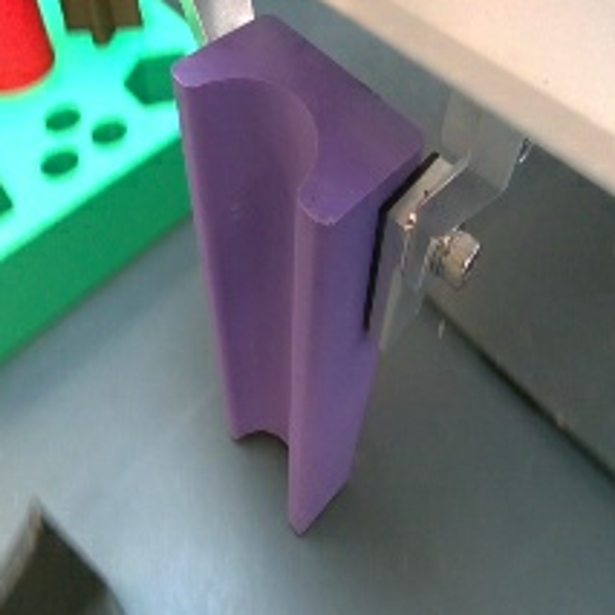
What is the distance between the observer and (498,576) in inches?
8.29

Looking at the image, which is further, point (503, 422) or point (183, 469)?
point (503, 422)

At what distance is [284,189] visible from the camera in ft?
0.450

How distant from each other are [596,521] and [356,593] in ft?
0.410

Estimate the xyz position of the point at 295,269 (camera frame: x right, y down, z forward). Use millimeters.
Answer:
(-3, -7, 112)

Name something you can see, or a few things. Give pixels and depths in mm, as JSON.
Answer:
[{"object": "green board", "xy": [18, 275], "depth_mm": 232}]

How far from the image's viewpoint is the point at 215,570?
0.669 ft

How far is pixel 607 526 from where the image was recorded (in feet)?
0.737

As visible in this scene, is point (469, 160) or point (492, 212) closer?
point (469, 160)

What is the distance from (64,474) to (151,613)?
0.071 meters

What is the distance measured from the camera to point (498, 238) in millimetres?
257

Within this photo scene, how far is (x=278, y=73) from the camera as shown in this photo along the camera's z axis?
0.121m

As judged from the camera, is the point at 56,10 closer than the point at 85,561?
No

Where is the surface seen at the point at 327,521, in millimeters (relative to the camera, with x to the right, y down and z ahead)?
(10, 78, 218)

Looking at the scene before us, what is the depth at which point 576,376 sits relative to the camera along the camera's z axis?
238 mm

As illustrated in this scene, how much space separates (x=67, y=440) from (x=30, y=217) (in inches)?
3.55

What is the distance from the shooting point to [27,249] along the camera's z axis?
229mm

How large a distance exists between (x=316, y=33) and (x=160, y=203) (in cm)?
13.9
